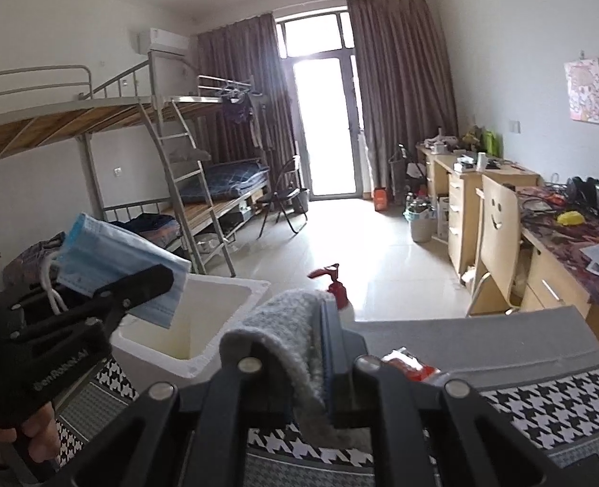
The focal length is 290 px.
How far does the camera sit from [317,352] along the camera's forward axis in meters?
0.09

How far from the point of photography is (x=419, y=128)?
10.462 ft

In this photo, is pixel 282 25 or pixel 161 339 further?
pixel 282 25

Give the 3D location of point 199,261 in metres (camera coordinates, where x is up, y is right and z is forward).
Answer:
(-0.124, -0.680, 1.913)

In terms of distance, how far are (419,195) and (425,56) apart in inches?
72.00

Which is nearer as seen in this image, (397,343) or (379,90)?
(397,343)

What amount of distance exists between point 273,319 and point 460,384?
6.2cm

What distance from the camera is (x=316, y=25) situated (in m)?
3.09

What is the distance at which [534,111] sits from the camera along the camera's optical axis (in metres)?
1.22

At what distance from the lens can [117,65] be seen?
2216 mm

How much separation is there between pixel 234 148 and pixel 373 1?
276.4 centimetres

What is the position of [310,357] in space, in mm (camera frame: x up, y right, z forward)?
(-35, 3, 86)

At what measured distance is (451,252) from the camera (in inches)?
75.34

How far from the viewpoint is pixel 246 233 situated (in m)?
3.20

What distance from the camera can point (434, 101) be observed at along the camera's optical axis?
3.00 m

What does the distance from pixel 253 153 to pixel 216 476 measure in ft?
13.08

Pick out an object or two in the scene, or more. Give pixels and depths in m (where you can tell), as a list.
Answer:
- houndstooth counter (545,404)
- white foam box (212,314): 0.412 m
- grey cloth (293,338): 0.086 m

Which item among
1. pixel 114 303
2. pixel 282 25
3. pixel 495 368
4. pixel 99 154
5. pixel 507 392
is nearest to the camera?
pixel 114 303
